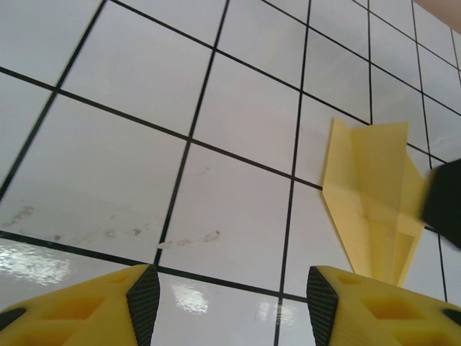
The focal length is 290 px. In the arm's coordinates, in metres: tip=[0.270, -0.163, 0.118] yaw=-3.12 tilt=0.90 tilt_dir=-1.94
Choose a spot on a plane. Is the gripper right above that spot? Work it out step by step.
Plane: at (371, 194)
Spot straight below the gripper: (159, 278)
Offset right in the image ≈ 0.204 m
Offset up in the image ≈ 0.079 m
Image right, in the arm's axes = (cos(yaw), sin(yaw)) = (cos(-3.12), sin(-3.12)) = (-1.000, -0.022)
Image up, in the arm's axes = (-sin(yaw), cos(yaw)) = (0.022, -1.000)
Move = offset right · image right + offset up · image up = 0.204 · (-1.000, -0.022) + 0.079 · (0.022, -1.000) = (-0.202, -0.083) m
Goal = tip + move = (0.270, -0.163) + (-0.202, -0.083) = (0.068, -0.246) m
Length of the move = √((-0.202)² + (-0.083)²) = 0.218 m
Lined up (within 0.02 m)? 0.218 ≥ 0.02, so no
